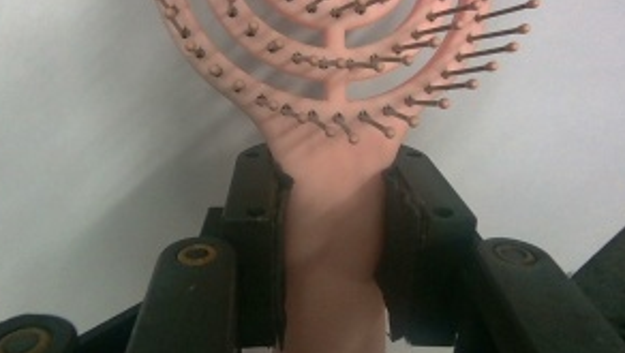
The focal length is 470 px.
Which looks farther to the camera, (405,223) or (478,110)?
(478,110)

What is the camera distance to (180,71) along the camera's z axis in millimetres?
136

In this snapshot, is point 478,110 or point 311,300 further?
point 478,110

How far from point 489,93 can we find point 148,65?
0.104m

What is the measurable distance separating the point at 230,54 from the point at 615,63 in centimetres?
12.7

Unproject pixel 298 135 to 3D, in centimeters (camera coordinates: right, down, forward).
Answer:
(-0.3, -0.8, 9.0)

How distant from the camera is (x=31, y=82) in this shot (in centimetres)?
13.2

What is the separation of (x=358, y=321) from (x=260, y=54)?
54 mm

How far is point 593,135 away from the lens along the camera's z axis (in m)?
0.150

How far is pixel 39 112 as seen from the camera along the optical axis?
0.133 m

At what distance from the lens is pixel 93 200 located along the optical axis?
136mm

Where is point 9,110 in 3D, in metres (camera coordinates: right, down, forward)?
(-0.090, -0.020, 0.132)

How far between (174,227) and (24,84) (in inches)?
2.43

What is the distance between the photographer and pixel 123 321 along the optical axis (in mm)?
67

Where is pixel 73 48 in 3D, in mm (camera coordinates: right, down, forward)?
(-71, -38, 133)

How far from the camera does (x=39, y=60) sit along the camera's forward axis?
0.132 m

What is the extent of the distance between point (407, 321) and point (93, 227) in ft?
0.329

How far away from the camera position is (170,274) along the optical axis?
6.6cm

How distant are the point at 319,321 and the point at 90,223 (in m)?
0.083

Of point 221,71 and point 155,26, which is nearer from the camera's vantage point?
point 221,71

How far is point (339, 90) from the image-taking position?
0.288ft
